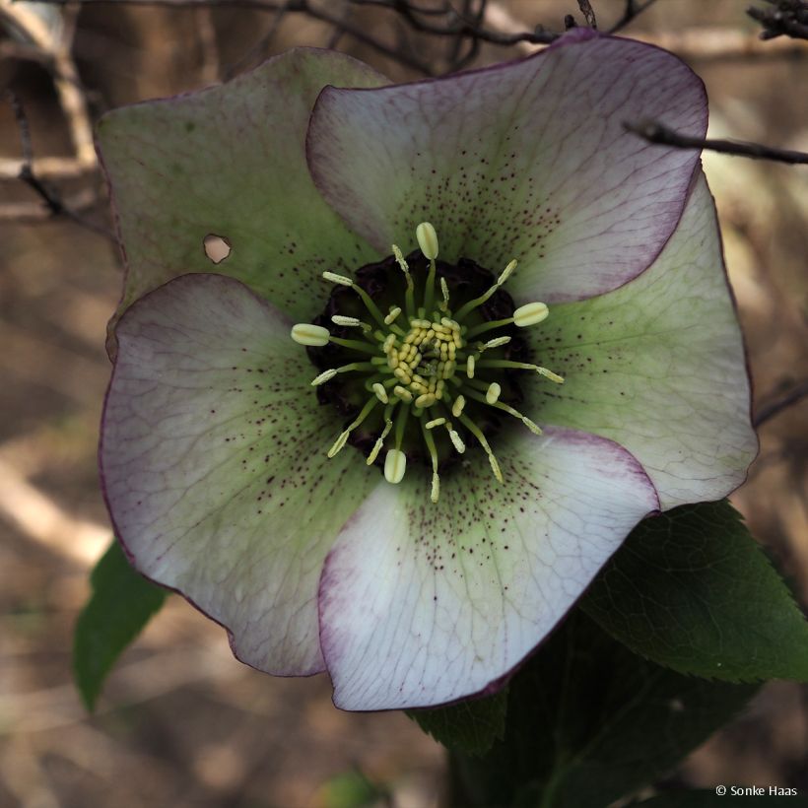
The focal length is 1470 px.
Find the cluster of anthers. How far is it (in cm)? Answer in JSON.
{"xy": [424, 362], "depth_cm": 14.7}
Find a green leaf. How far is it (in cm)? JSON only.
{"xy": [110, 620], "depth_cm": 16.1}
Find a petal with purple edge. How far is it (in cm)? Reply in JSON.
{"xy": [227, 464], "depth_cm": 13.9}
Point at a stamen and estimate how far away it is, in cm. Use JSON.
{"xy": [429, 253], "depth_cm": 14.2}
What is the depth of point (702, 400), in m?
0.129
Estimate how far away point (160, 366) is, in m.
0.134
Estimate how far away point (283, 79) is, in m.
0.133
